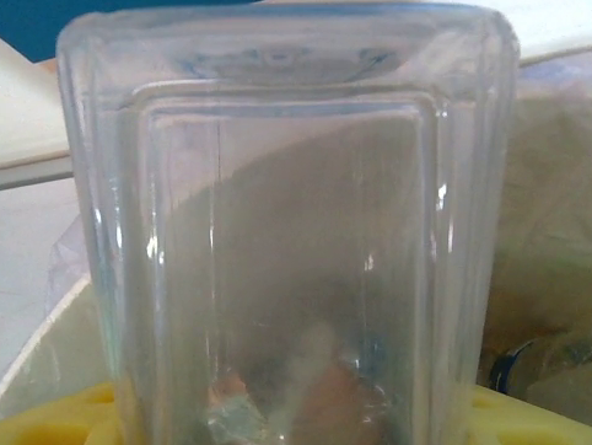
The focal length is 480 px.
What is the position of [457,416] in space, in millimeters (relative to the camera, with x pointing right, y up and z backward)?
(25, -30, -75)

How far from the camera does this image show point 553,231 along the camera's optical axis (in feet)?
0.538

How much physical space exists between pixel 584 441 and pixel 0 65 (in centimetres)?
49.1

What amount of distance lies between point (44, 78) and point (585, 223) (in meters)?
0.447

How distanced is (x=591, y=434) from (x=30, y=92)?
1.671 feet

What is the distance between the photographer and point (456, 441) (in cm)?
7.1

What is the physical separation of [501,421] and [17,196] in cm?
60.2

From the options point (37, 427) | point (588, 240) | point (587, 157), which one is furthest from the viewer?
point (588, 240)

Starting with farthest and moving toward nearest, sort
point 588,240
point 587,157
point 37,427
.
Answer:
point 588,240 > point 587,157 > point 37,427

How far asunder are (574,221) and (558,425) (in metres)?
0.104

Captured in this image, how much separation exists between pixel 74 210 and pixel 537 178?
0.490 m

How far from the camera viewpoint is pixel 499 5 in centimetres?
36.9

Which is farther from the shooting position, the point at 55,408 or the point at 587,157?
the point at 587,157

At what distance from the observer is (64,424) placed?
0.229 ft

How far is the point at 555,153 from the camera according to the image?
134 mm

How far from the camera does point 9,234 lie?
54.0 cm

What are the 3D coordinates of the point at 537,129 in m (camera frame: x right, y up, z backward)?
(0.063, 0.024, -0.128)

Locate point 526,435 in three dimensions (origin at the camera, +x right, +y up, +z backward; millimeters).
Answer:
(33, -31, -69)

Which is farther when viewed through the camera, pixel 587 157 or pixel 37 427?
pixel 587 157

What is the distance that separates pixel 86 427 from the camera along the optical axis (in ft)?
0.229

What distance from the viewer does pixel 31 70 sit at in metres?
0.426

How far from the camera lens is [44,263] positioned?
0.511 metres
